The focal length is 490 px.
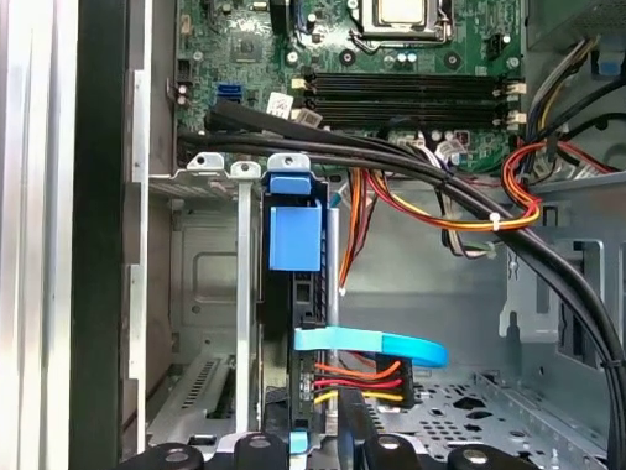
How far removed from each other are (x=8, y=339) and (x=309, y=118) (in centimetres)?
27.1

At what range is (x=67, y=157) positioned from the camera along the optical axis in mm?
347

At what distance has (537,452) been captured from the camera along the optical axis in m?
0.25

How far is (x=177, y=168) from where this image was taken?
33.4 cm

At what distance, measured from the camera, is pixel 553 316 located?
309mm

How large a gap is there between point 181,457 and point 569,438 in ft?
0.72

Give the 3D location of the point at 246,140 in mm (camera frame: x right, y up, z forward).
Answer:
(-38, 54, 275)

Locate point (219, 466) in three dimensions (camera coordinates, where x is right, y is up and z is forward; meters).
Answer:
(-0.020, -0.049, 0.105)

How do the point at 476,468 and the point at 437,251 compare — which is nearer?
the point at 476,468

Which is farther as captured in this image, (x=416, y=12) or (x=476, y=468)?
(x=416, y=12)

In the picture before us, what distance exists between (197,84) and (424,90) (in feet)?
0.52

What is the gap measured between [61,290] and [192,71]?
184mm

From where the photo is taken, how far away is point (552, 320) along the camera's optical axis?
309 mm

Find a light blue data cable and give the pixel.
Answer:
(371,348)

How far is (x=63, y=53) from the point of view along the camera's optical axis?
13.60 inches

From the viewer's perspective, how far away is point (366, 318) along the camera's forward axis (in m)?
0.36

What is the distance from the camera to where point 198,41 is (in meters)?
0.34

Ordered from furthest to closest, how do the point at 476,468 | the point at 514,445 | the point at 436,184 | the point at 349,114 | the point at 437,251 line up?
the point at 437,251 > the point at 349,114 > the point at 436,184 > the point at 514,445 > the point at 476,468
